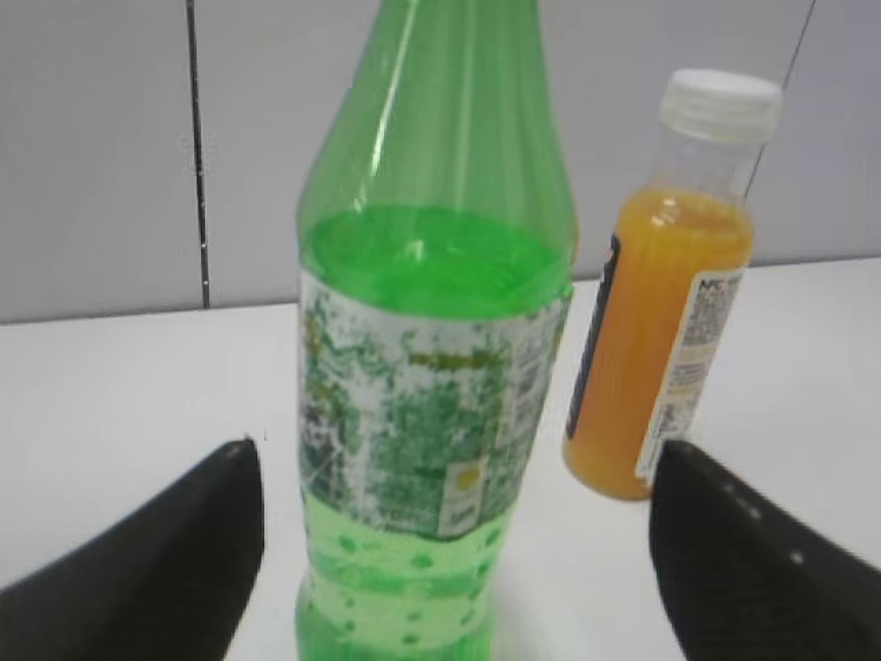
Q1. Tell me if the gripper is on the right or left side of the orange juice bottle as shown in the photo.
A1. Left

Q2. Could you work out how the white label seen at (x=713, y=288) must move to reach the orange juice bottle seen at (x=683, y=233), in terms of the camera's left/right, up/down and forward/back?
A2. 1.6 cm left / 2.2 cm up / 0.9 cm back

